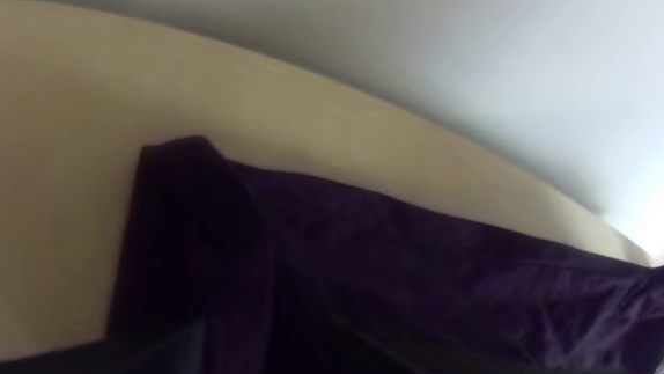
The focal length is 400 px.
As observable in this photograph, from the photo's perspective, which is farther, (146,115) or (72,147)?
(146,115)

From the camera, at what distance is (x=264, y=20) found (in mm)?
339

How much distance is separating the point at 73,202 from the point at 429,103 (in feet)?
1.306

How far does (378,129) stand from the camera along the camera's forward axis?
0.261m

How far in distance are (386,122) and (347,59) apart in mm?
146

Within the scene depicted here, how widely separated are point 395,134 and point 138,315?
19.9 cm

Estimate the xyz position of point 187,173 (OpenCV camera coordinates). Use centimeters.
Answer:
(-5.8, -0.6, 15.3)

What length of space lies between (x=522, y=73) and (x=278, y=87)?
321 mm

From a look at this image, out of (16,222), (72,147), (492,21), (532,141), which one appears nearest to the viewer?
(16,222)

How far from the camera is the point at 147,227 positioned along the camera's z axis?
14.0 cm

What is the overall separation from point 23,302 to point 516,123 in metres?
0.539

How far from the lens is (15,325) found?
0.102 meters

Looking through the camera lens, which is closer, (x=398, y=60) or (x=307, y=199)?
(x=307, y=199)

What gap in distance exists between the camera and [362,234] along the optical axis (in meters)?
0.196

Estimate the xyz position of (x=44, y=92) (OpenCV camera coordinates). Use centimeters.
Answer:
(-13.1, -4.9, 14.8)

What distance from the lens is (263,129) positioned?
20.7cm

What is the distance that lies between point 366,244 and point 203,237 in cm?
8.3

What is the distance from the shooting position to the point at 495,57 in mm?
393

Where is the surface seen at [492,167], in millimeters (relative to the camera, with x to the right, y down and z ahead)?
(141, -19, 331)

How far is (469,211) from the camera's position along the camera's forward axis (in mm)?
276

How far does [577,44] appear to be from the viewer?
0.368 m

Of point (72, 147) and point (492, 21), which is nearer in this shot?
point (72, 147)

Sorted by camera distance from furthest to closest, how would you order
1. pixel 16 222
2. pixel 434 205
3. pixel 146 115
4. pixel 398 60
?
pixel 398 60, pixel 434 205, pixel 146 115, pixel 16 222
